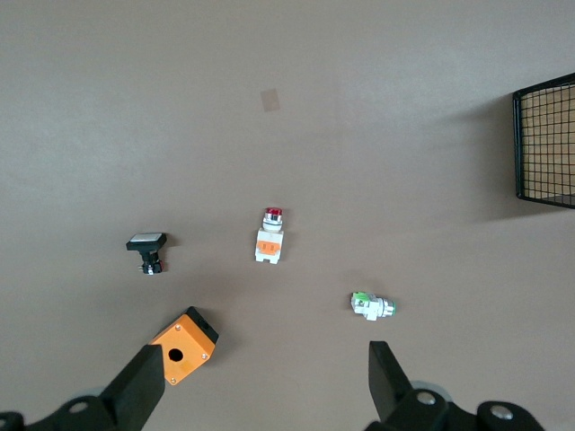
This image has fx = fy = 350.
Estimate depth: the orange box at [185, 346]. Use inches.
20 inches.
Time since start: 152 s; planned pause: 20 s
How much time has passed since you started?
152 seconds
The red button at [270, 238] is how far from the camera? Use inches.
20 inches.
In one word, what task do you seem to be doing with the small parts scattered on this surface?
Sorting
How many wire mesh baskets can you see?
There is one wire mesh basket.
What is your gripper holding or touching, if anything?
An orange and black block
